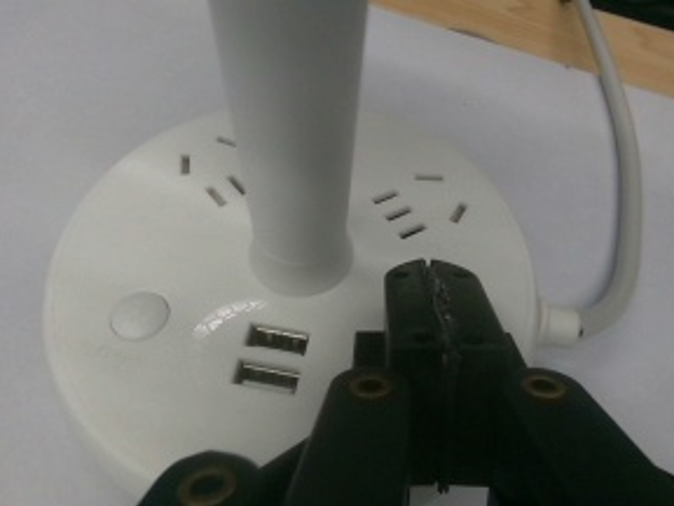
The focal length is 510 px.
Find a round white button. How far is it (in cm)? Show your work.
Position in the image: (139, 317)
Edges: (118, 336), (160, 295)
Apparent span = √((160 - 118)² + (336 - 295)²) = 59 px
Actual span ≈ 1.2 cm
Depth = focal length · actual span / apparent span = 510 · 1.2 / 59 = 10.4 cm
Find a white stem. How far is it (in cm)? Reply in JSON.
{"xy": [291, 141], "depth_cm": 8.3}
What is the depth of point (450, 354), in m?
0.076
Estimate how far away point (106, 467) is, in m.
0.099
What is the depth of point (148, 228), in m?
0.122
